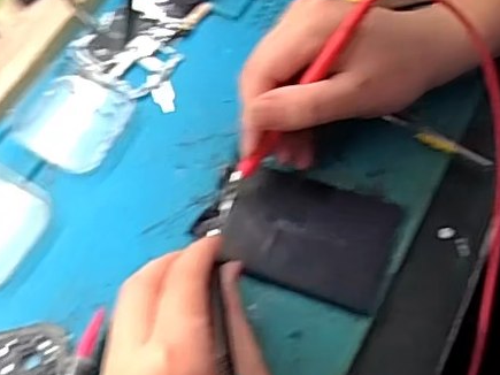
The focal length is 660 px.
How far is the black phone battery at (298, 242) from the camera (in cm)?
35.6
